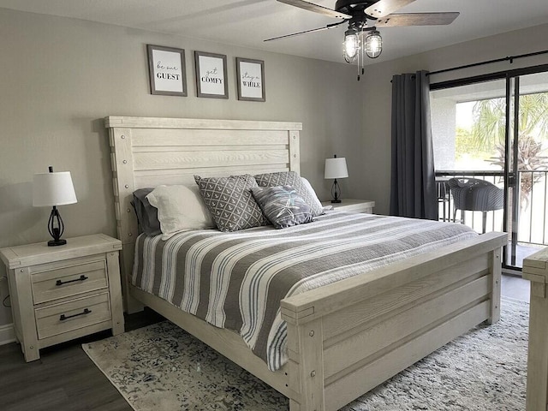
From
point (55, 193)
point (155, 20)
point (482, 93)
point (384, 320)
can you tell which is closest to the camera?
point (384, 320)

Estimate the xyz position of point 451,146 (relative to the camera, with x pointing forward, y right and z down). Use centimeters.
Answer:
(444, 193, -64)

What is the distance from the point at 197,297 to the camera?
2418mm

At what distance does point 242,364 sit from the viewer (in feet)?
6.91

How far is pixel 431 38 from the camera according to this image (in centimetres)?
401

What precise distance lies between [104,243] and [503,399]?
8.35ft

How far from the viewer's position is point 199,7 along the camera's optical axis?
9.64 ft

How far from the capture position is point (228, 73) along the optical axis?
3908mm

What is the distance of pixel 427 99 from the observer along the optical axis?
4422mm

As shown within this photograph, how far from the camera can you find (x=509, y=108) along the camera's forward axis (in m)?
3.93

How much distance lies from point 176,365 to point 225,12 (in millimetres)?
2500

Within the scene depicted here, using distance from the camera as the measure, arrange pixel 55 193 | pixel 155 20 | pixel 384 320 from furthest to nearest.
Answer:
pixel 155 20 > pixel 55 193 > pixel 384 320

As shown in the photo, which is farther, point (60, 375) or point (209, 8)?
point (209, 8)

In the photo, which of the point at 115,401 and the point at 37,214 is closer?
the point at 115,401

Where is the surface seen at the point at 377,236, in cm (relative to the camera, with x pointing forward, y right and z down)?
(259, 66, 20)

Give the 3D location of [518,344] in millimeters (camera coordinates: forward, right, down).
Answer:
(2541, 1522, 866)

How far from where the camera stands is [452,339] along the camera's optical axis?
2.52 m

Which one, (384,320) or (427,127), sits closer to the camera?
(384,320)

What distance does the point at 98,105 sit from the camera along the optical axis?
319 centimetres

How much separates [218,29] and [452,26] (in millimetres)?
2091

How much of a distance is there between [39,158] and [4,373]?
4.73 feet

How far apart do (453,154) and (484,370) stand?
2.73m

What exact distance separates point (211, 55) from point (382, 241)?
2392mm
